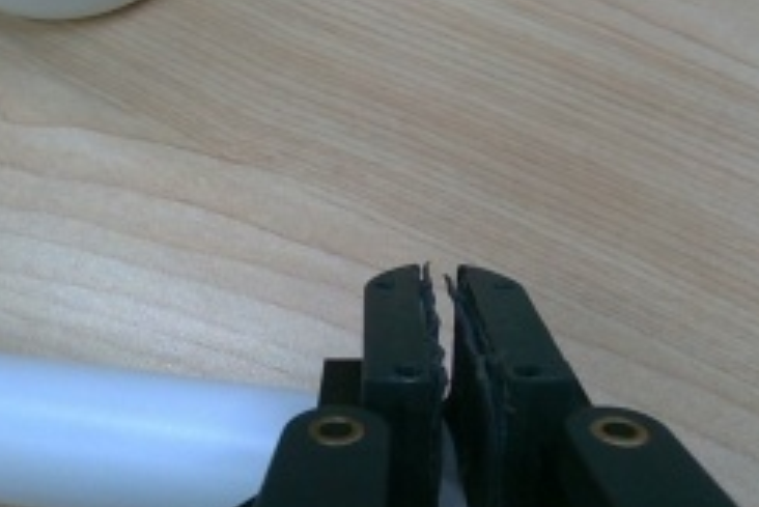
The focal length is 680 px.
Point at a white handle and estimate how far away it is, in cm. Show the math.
Pixel: (4, 427)
Opposite edges: (2, 501), (20, 359)
Size in pixels = √((20 − 2)² + (501 − 359)²) = 143 px
Physical size ≈ 2.4 cm
Depth = focal length × physical size ÷ size in pixels = 680 × 2.4 ÷ 143 = 11.4 cm
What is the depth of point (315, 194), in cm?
15.1
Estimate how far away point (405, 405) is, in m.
0.077
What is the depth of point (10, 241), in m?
0.146
